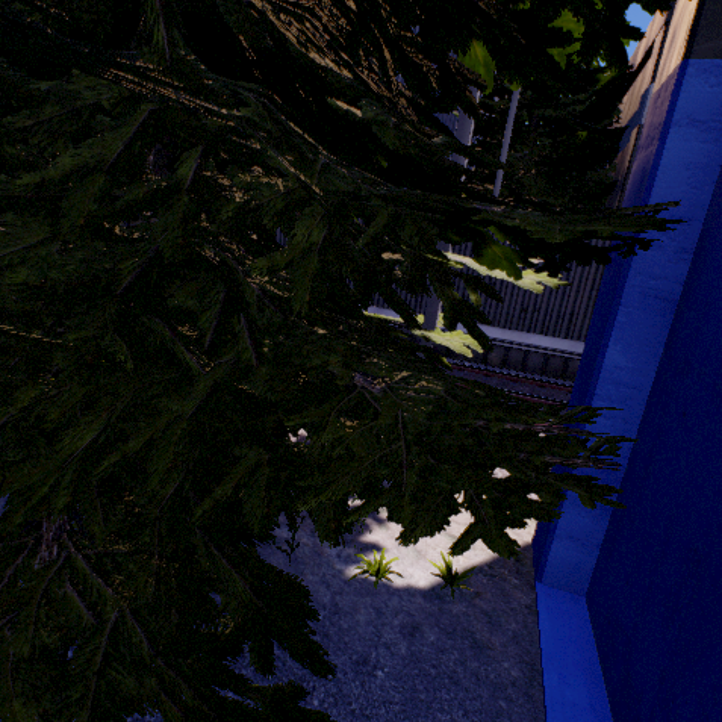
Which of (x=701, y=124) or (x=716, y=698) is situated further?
(x=701, y=124)

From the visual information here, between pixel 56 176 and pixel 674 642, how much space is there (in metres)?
4.53

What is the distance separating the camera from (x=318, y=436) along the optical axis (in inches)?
79.5

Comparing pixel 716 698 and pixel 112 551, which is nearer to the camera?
pixel 112 551

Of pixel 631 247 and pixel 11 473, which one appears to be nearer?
pixel 11 473

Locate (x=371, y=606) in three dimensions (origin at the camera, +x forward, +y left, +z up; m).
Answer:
(4.56, -0.10, -2.39)

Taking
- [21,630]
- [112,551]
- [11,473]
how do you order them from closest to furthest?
[21,630]
[112,551]
[11,473]

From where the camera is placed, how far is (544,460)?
2336 millimetres

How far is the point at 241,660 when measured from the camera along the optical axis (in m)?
3.74

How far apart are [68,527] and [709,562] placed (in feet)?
11.2

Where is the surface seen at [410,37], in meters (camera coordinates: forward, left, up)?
(3.30, -0.32, 2.10)

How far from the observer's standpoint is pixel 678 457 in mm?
3597

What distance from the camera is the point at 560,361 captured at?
1157cm

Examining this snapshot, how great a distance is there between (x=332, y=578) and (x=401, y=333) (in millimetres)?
2881

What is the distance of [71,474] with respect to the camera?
6.58 ft

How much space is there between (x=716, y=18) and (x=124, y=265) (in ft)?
15.7

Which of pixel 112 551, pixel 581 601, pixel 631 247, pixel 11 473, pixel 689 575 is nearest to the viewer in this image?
pixel 112 551

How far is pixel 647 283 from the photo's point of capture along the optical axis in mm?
4436

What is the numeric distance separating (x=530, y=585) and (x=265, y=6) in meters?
5.57

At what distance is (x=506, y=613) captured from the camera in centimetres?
472

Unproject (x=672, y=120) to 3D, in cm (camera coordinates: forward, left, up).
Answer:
(419, -258, 198)

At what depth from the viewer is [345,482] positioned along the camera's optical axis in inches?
67.7

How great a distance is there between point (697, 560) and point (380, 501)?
261 centimetres
